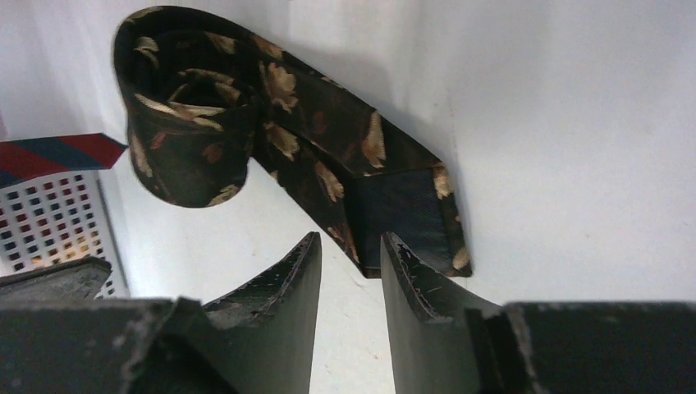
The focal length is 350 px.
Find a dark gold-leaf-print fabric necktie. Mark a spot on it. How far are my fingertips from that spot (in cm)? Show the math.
Where the fingertips would meet: at (349, 240), depth ≈ 14.9 cm
Dark gold-leaf-print fabric necktie: at (351, 185), depth ≈ 18.5 cm
Ahead = object depth - fingertip depth = 18.5 - 14.9 = 3.6 cm
Right of the fingertips ≈ 0.1 cm
Down from the fingertips ≈ -2.4 cm
Distance = √(ahead² + right² + down²) = √(3.6² + 0.1² + (-2.4)²) = 4.3 cm
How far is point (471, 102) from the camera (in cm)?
14.8
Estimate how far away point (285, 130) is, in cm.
20.4
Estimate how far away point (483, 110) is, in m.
0.146
